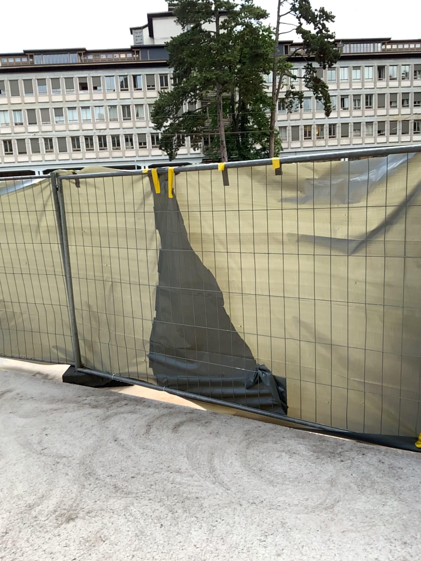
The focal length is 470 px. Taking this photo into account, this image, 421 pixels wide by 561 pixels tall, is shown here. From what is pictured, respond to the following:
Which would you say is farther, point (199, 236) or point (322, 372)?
point (199, 236)

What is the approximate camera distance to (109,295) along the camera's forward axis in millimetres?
4359

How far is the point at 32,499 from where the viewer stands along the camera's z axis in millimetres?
2498

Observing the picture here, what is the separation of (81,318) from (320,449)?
2685mm

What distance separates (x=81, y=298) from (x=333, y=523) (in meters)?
3.17

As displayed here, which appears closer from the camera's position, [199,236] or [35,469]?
[35,469]

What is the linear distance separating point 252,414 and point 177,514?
4.08ft

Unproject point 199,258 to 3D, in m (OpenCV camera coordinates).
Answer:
(-0.09, -0.16, 3.62)

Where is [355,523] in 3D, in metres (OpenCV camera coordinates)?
(0.66, 1.12, 2.13)

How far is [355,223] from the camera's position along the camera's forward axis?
284cm

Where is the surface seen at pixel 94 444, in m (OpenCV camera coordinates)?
(-0.76, 1.08, 3.04)

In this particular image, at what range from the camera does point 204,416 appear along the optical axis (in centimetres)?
335

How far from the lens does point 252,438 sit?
298cm

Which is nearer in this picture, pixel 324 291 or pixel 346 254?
pixel 346 254

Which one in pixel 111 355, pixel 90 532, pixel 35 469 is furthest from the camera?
pixel 111 355

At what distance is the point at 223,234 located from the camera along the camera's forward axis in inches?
136

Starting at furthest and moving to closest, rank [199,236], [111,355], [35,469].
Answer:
[111,355] → [199,236] → [35,469]

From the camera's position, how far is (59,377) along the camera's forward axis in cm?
445

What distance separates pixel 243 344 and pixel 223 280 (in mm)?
514

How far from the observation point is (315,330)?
10.8ft

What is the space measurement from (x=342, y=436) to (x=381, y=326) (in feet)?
2.42

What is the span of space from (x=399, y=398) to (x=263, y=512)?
1217mm

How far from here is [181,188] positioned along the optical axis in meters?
3.48
